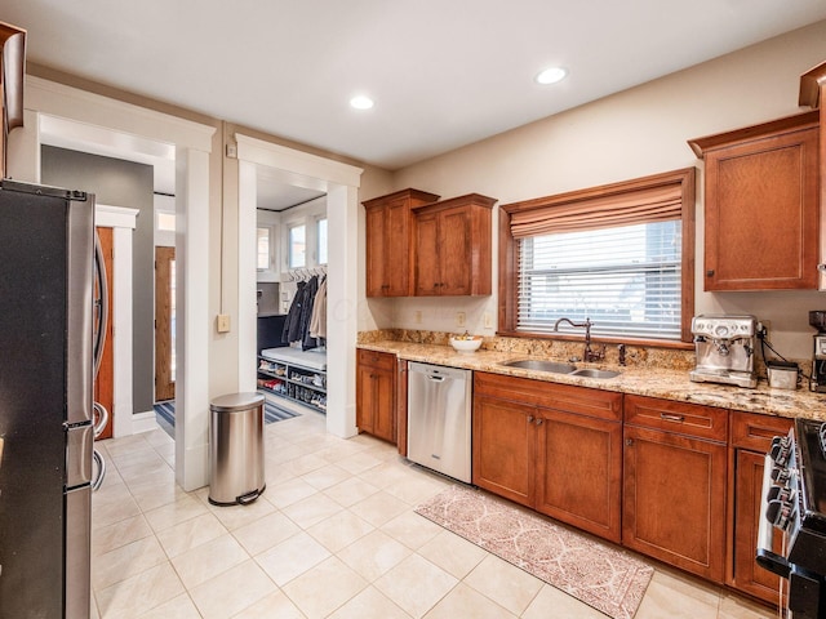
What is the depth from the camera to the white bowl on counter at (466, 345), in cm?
328.3
